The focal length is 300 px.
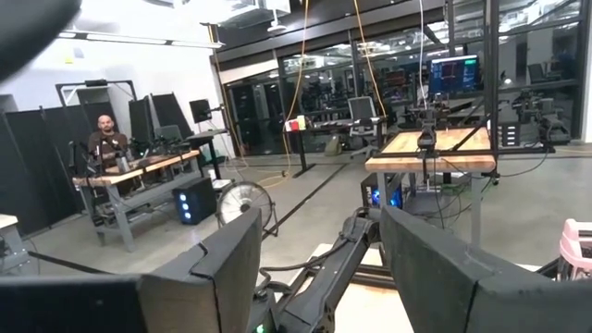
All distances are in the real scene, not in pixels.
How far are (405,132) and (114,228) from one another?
10.979 feet

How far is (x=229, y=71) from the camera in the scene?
229.15 inches

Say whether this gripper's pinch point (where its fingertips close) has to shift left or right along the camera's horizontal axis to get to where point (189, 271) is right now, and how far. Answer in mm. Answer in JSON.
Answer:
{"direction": "left", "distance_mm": 32}

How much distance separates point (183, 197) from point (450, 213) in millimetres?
2925

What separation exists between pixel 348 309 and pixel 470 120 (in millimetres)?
2929

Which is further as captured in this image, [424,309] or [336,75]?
[336,75]

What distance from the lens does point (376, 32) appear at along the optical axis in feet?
16.47

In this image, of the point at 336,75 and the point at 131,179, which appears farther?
the point at 336,75

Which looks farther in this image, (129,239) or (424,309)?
(129,239)

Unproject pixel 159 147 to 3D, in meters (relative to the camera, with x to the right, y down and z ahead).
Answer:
(-1.779, -0.285, 3.838)

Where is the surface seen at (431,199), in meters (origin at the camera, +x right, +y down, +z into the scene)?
(1.353, 0.300, 3.026)

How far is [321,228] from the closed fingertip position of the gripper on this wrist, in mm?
3166

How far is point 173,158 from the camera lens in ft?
11.88

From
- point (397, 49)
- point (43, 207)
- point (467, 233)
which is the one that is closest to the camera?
point (467, 233)

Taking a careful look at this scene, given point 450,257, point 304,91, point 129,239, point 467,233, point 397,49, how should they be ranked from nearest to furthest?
point 450,257 < point 467,233 < point 129,239 < point 397,49 < point 304,91

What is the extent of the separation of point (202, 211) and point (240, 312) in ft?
12.89

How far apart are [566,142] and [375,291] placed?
4.730 ft

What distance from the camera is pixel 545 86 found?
171.97 inches

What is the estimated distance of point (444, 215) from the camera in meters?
2.75

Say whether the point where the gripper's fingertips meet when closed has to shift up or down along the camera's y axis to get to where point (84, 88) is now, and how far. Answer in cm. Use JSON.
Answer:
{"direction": "up", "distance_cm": 99.8}

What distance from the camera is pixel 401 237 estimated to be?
0.09m

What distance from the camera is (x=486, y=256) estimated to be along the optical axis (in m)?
0.07

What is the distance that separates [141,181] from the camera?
136.64 inches

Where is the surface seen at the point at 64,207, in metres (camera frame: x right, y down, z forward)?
(-3.339, 0.542, 4.235)

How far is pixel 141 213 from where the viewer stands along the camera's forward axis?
143.30 inches

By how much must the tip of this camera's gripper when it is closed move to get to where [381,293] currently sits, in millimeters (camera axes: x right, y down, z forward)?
(217, 319, 703)

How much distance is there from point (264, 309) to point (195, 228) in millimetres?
3521
